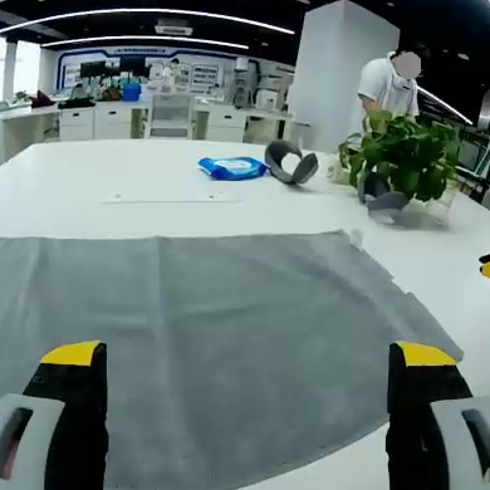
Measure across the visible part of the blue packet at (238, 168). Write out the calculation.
Real size ≈ 18.5 cm
Edges: (202, 168), (268, 168)
Size in pixels = 268 − 202 = 66 px
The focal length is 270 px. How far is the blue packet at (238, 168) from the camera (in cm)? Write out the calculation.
Distance = focal length × real size / size in pixels = 270 × 18.5 / 66 = 75.7 cm
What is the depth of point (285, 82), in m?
5.637
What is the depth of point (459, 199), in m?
1.166
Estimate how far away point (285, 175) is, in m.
0.716
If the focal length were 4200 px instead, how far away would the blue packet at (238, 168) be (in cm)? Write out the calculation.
Distance = focal length × real size / size in pixels = 4200 × 18.5 / 66 = 1177.3 cm
